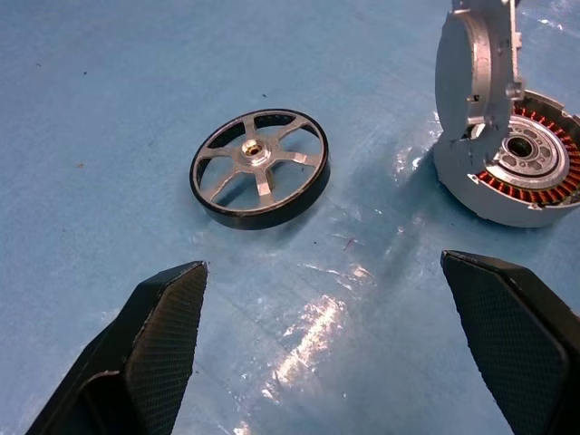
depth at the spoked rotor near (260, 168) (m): 0.190
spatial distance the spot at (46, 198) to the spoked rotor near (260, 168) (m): 0.127
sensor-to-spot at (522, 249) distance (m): 0.216
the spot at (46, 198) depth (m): 0.204
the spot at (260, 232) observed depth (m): 0.206
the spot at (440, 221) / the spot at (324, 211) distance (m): 0.072
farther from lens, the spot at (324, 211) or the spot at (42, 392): spot at (324, 211)
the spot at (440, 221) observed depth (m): 0.219
